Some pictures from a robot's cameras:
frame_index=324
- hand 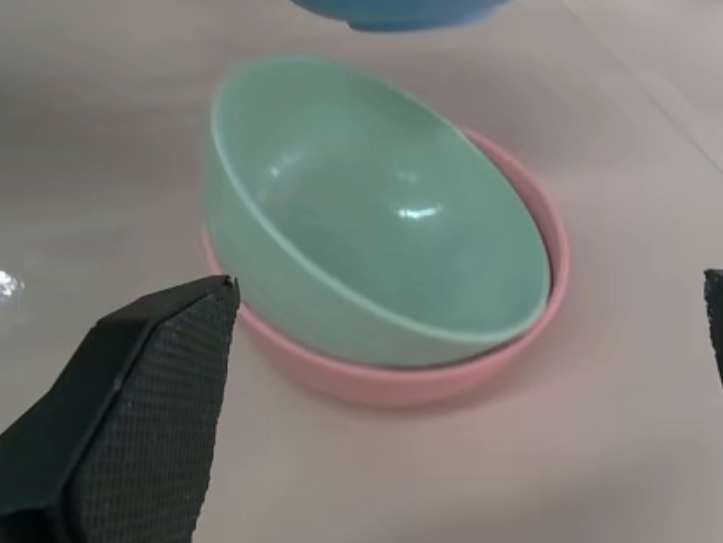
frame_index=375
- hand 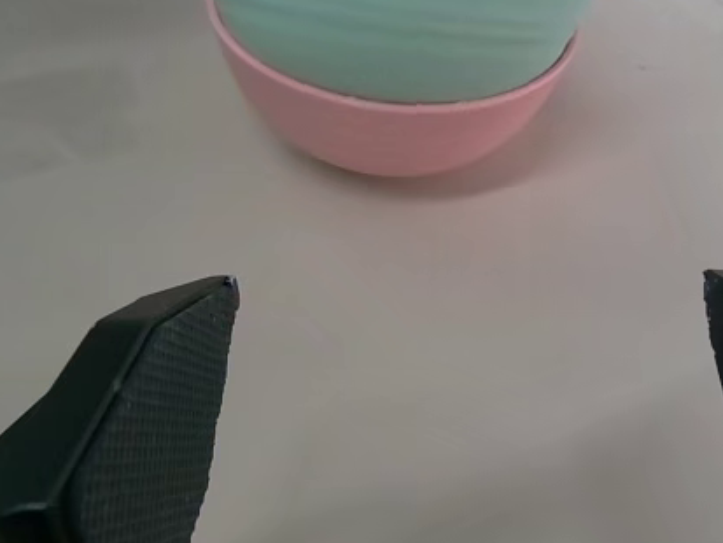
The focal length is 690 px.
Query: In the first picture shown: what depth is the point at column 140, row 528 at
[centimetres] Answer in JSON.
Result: {"answer_cm": 7.0}
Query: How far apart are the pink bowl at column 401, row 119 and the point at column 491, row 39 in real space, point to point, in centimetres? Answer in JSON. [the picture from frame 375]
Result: {"answer_cm": 3.5}
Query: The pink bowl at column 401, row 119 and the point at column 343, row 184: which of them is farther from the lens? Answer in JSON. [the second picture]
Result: {"answer": "point at column 343, row 184"}
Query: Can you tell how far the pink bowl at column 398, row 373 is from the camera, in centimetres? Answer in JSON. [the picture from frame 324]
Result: {"answer_cm": 21.4}
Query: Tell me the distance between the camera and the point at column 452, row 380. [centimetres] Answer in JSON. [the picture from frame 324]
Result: {"answer_cm": 22.0}
